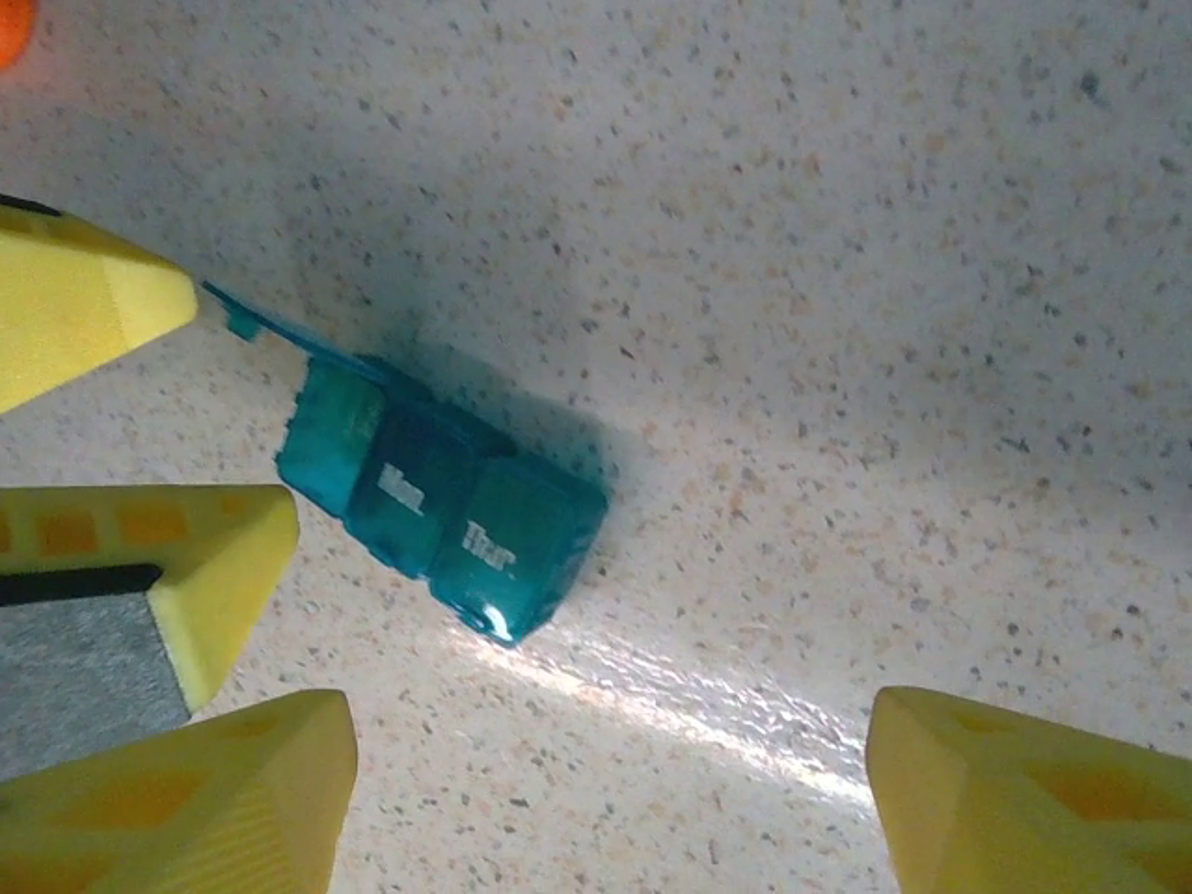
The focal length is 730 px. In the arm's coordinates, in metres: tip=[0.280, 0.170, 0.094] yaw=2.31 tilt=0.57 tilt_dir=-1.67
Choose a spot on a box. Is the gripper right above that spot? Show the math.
Box: pixel (446, 501)
Where the gripper would land: (747, 587)
Error right in the picture ≈ -0.067 m
Error up in the picture ≈ 0.020 m
Picture right, in the arm's axes = (cos(yaw), sin(yaw)) = (cos(2.31), sin(2.31)) = (-0.674, 0.739)
Picture up, in the arm's axes = (-sin(yaw), cos(yaw)) = (-0.739, -0.674)
Move = error right × picture right + error up × picture up = -0.067 × (-0.674, 0.739) + 0.020 × (-0.739, -0.674) = (0.030, -0.063) m
Goal = tip + move = (0.280, 0.170) + (0.030, -0.063) = (0.310, 0.107) m
Distance to move = √(0.030² + (-0.063)²) = 0.070 m
Lined up (within 0.02 m)? 0.070 ≥ 0.02, so no
